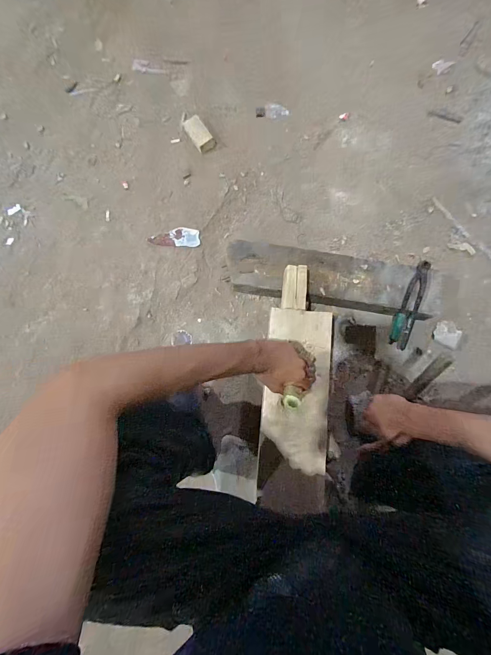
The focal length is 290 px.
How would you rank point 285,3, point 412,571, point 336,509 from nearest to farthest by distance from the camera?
point 412,571 → point 336,509 → point 285,3

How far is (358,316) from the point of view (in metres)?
0.77

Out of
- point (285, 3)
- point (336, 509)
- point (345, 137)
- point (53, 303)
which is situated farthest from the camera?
point (285, 3)

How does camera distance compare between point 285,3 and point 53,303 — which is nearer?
point 53,303

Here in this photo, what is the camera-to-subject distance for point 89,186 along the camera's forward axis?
2.697 ft

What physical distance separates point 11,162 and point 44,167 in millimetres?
92

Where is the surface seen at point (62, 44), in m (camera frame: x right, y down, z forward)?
(-0.565, -0.872, 0.894)

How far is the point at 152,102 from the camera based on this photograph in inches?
34.33

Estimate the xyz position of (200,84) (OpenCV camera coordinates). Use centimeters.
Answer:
(-13.6, -73.8, 88.1)

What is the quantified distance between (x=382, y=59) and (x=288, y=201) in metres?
0.57

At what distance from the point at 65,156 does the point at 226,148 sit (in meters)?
0.48

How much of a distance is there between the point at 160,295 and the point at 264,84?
2.403 feet

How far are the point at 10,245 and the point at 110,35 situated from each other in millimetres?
718

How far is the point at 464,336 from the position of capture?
2.523 ft

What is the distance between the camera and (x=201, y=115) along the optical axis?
860 mm

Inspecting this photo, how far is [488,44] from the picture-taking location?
885 millimetres

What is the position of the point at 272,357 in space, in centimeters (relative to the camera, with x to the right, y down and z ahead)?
(4.5, 5.1, 48.6)

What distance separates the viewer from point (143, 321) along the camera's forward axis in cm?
75.9

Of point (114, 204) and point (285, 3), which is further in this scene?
point (285, 3)

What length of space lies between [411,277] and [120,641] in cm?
102.6

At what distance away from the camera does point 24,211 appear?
2.653 feet

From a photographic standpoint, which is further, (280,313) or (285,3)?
(285,3)

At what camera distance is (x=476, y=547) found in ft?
1.22
